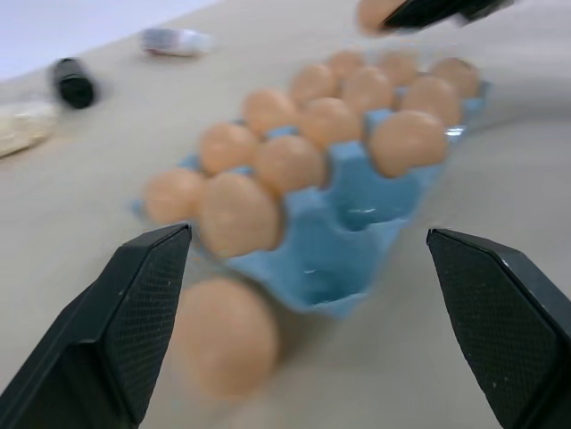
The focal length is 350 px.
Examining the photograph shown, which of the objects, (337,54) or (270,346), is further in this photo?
(337,54)

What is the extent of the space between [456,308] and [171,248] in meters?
0.073

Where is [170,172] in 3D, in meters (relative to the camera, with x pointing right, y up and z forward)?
(-0.063, 0.023, 0.192)

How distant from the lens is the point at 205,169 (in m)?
0.215

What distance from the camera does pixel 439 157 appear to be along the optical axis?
0.663ft

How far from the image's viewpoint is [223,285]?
0.145 m

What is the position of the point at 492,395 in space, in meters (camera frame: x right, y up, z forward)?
(0.043, -0.037, 0.072)

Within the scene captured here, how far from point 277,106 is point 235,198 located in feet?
0.330

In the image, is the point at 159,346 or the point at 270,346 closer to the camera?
the point at 159,346

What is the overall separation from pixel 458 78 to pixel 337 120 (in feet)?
0.345

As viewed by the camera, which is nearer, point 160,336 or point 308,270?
point 160,336

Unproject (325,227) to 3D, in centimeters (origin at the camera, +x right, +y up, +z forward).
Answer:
(2.0, -0.6, 17.3)

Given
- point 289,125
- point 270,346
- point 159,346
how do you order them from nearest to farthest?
point 159,346, point 270,346, point 289,125

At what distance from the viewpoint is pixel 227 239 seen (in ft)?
0.541

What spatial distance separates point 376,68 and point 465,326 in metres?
0.212

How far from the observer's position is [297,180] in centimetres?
18.6

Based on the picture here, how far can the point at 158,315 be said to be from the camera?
76mm

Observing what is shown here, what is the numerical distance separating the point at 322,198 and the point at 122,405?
139 mm

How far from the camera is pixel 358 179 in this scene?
204mm

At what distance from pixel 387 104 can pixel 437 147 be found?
0.060m

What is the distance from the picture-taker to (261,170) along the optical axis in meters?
0.189

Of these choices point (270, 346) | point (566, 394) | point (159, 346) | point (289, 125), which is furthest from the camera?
point (289, 125)

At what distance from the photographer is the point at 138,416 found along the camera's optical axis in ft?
0.222
